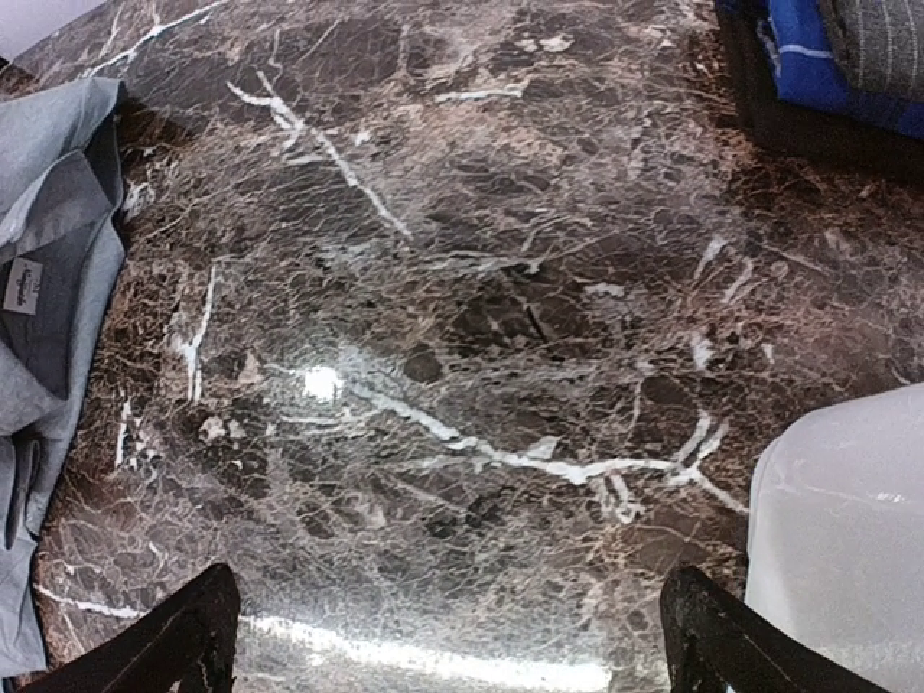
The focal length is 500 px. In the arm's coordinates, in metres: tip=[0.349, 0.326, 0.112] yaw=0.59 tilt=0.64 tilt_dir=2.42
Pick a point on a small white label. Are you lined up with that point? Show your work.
Small white label: at (23, 285)
Spot straight below the gripper: (497, 517)
Error right in the picture ≈ -0.244 m
Error up in the picture ≈ 0.103 m
Picture right, in the arm's axes = (cos(yaw), sin(yaw)) = (cos(0.59), sin(0.59)) = (0.831, 0.556)
Picture up, in the arm's axes = (-sin(yaw), cos(yaw)) = (-0.556, 0.831)
Move = error right × picture right + error up × picture up = -0.244 × (0.831, 0.556) + 0.103 × (-0.556, 0.831) = (-0.260, -0.050) m
New position = tip + move = (0.349, 0.326) + (-0.260, -0.050) = (0.089, 0.276) m
Length of the move = √((-0.260)² + (-0.050)²) = 0.265 m
Lined up (within 0.02 m)? 0.265 ≥ 0.02, so no
